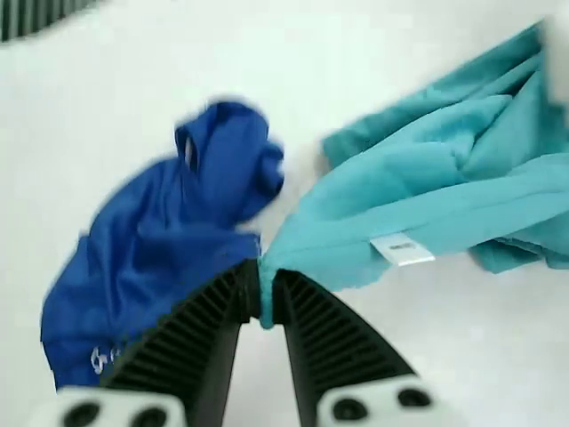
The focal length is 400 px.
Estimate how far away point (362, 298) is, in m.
0.292
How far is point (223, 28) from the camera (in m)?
0.383
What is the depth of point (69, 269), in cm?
34.3
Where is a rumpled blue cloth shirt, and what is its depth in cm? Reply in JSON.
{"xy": [160, 240], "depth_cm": 31.6}
